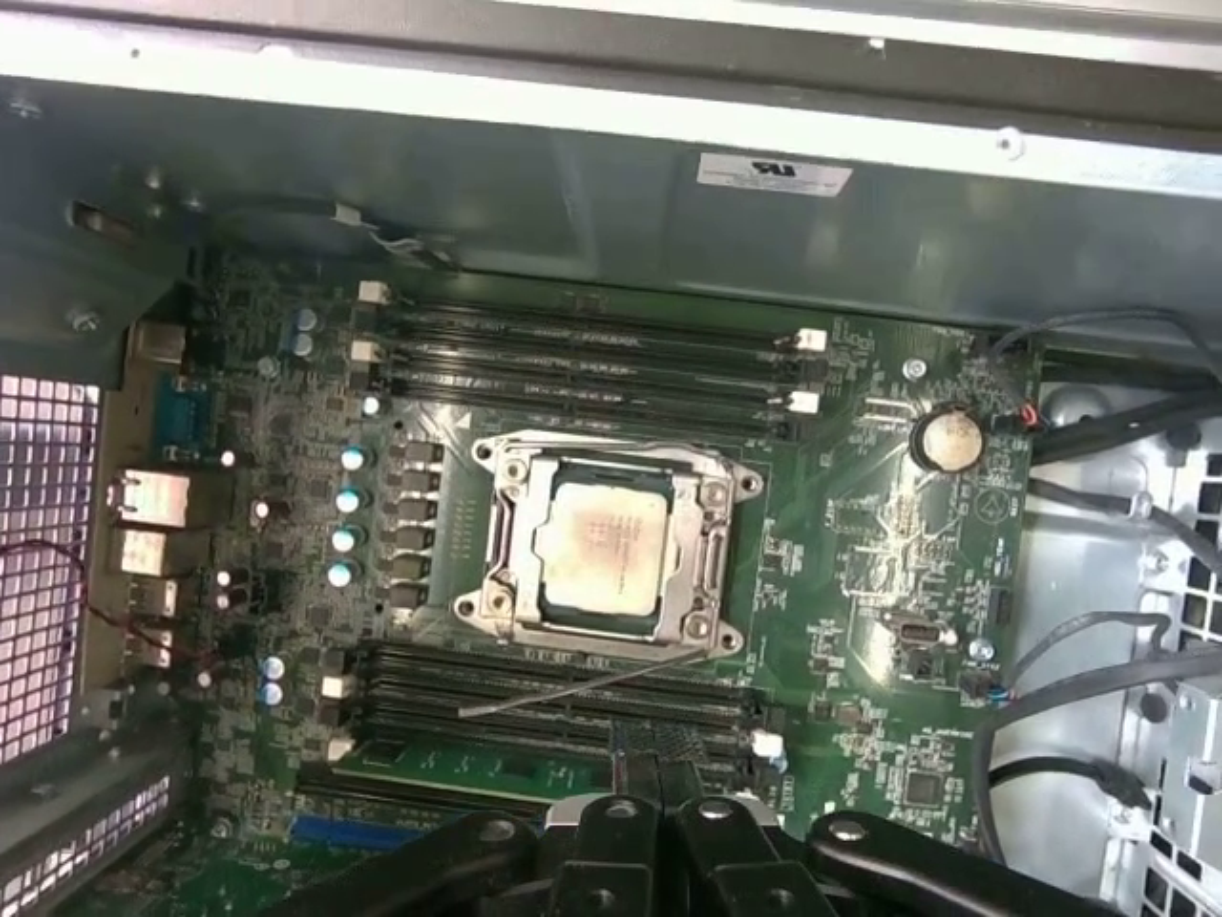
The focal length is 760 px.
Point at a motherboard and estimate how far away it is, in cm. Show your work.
Pixel: (478, 495)
Edges: (132, 577), (998, 666)
Size in the image = √((998 − 132)² + (666 − 577)²) = 871 px
Actual size ≈ 30.7 cm
Depth = focal length × actual size / size in the image = 760 × 30.7 / 871 = 26.8 cm
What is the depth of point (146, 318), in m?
0.253
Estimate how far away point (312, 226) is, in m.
0.238
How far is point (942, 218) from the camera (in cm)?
16.4
